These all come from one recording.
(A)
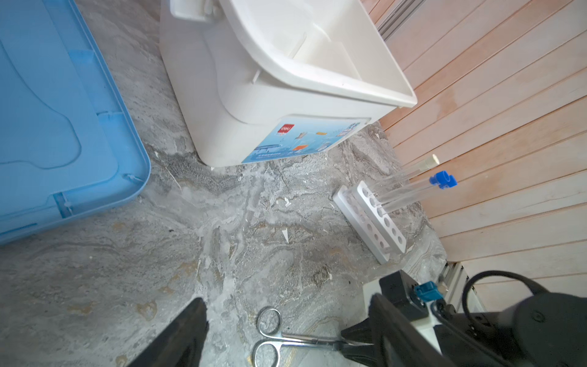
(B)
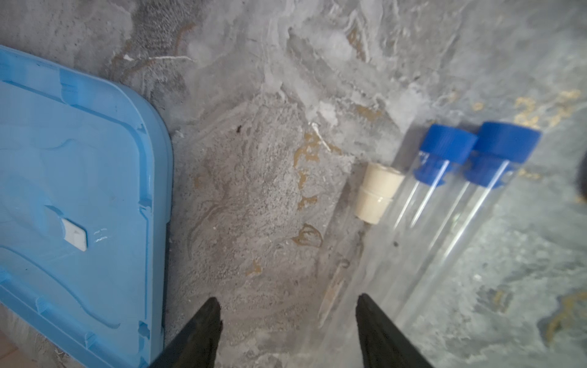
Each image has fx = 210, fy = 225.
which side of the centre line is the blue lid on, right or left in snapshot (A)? left
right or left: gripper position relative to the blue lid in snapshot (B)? left
